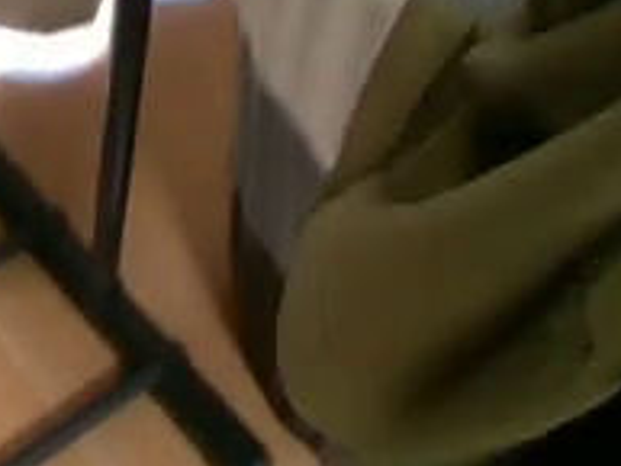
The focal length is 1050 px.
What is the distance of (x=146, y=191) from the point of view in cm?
94.0

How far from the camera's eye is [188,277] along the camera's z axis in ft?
2.965

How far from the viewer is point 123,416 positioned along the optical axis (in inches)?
32.03

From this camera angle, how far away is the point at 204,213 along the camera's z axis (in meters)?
0.942

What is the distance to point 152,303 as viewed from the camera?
0.881 meters

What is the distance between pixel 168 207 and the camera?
0.937 metres

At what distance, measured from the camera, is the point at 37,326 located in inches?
32.69

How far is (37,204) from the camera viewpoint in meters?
0.861

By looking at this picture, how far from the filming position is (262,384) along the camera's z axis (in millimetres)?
857

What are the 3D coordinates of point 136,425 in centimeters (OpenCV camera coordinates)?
(-13.8, 15.2, 81.1)
